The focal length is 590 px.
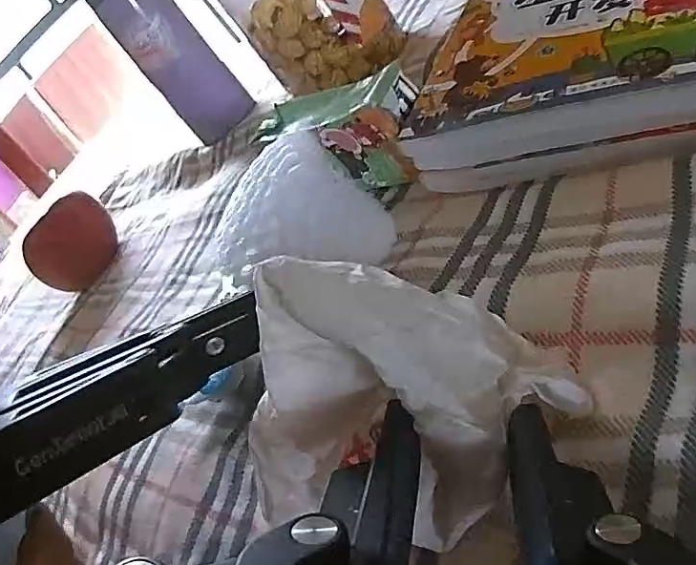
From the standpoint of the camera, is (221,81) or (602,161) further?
(221,81)

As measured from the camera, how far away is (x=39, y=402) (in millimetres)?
128

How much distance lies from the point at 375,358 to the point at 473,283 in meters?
0.072

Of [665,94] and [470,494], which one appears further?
[665,94]

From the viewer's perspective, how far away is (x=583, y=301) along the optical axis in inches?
6.04

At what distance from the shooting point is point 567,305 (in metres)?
0.156

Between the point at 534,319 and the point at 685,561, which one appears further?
the point at 534,319

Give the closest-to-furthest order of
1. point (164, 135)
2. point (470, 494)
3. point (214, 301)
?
point (470, 494) < point (214, 301) < point (164, 135)

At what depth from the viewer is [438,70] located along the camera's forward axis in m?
0.254

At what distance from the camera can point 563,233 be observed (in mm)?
176

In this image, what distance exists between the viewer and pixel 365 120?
0.813ft

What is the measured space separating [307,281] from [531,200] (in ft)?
0.333

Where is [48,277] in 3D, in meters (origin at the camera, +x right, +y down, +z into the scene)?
(-0.277, -0.003, 0.490)

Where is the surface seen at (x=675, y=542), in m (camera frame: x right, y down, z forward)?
(0.045, 0.038, 0.069)

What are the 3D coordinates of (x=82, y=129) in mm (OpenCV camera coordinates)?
(-1596, -871, 3151)

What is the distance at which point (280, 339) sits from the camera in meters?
0.134

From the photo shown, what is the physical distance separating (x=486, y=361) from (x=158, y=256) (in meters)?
0.338

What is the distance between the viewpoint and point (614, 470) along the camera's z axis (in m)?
0.116

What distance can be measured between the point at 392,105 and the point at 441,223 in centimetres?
6.0

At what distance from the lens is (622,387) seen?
0.128 m

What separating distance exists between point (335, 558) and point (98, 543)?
0.222 m

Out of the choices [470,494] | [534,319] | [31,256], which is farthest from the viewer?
[31,256]

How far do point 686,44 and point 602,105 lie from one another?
0.039 meters
